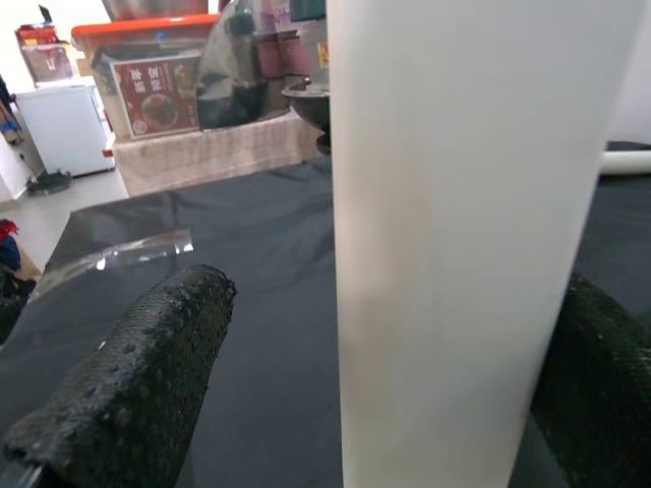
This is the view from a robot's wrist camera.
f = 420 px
How far does the camera sit from the leg at 458,253?
Answer:
around 6.5 centimeters
From where the camera stands, is the spot at pixel 410,239 or the spot at pixel 46,297 closer?
Answer:
the spot at pixel 410,239
In this picture, how far from the camera is the spot at pixel 167,354?
Answer:
around 6.7 centimeters
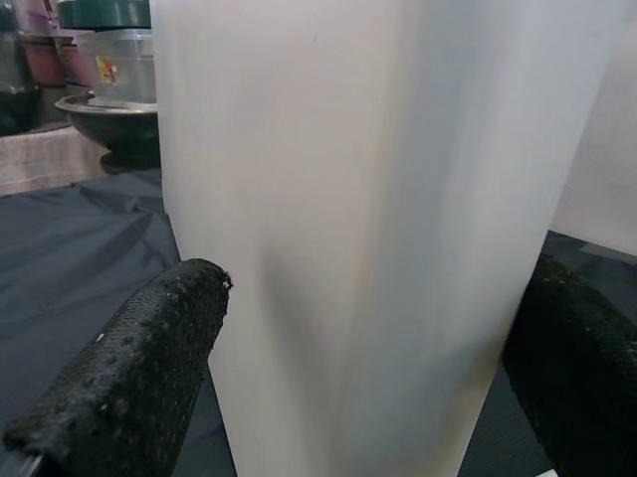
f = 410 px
How far does the camera sit from the tabletop at 75,253?
Answer:
around 44.8 centimeters
In this picture, how far from the camera is the spot at pixel 470,291?
Answer:
around 6.9 centimeters
